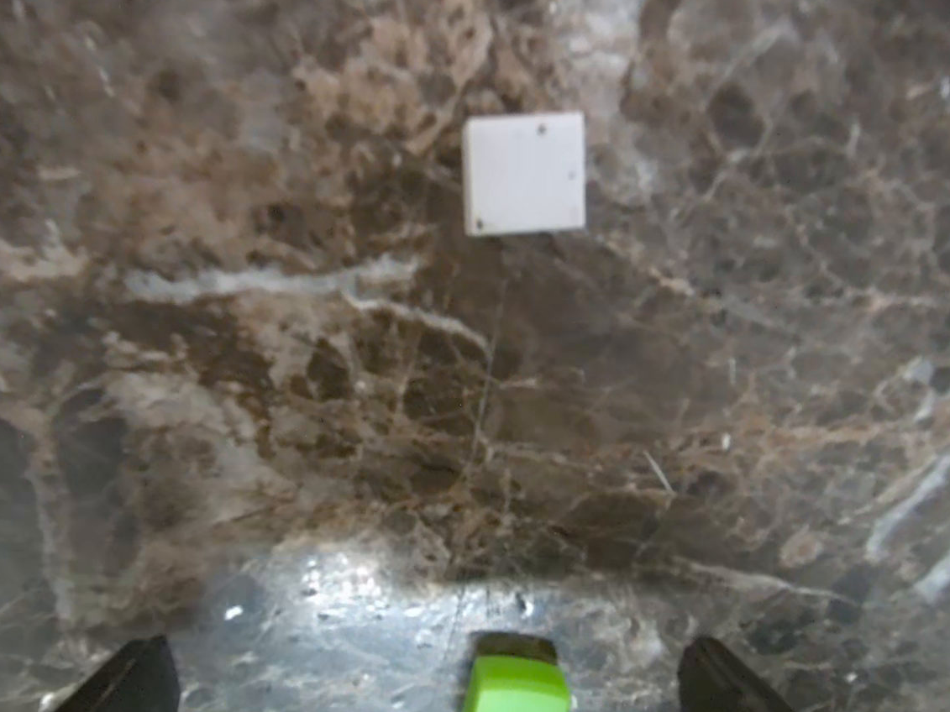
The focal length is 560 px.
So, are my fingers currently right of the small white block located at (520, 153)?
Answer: no
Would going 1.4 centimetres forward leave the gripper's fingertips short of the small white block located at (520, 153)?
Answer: yes
